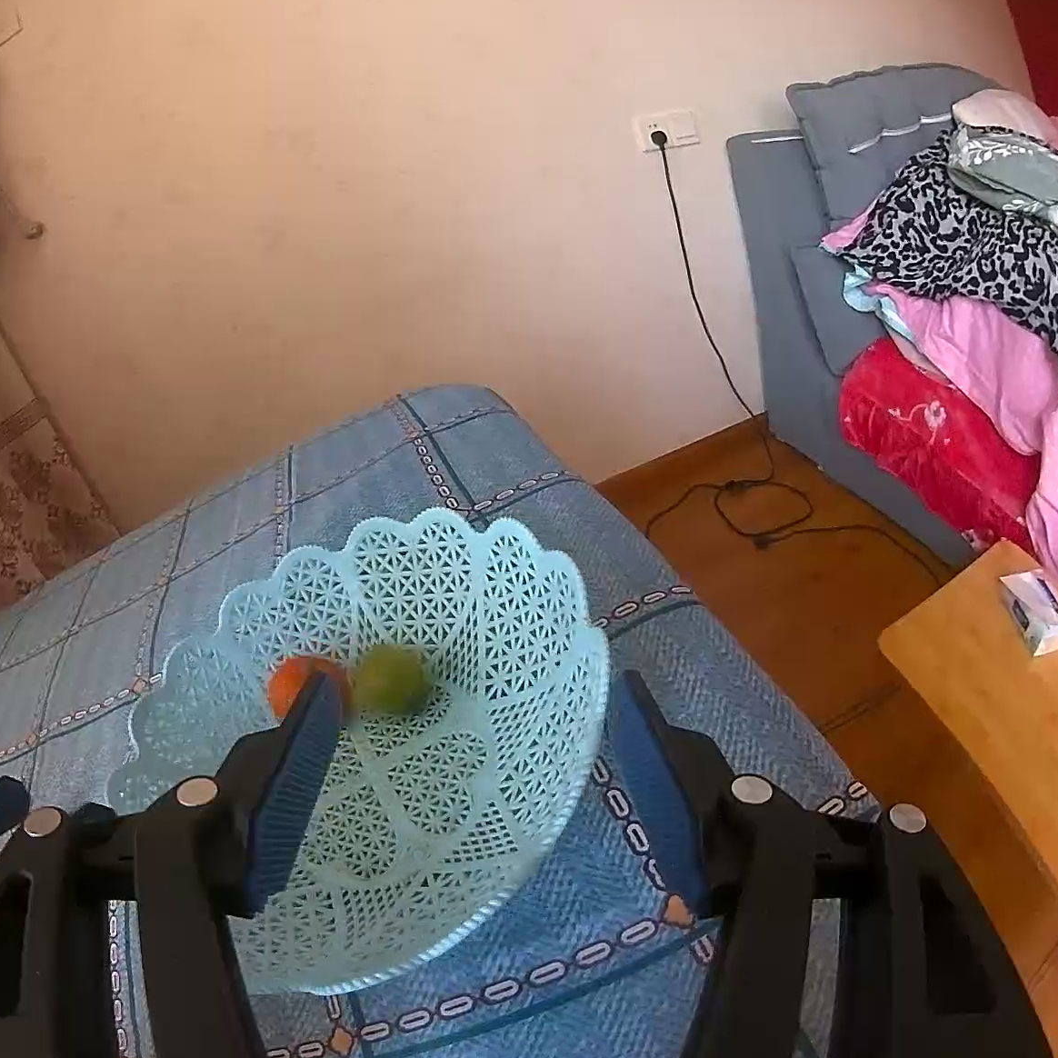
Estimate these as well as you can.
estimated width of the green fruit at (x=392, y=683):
1.3 inches
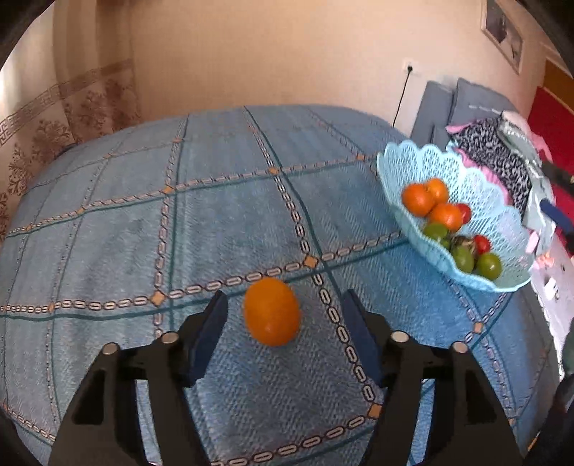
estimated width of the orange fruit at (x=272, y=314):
1.3 inches
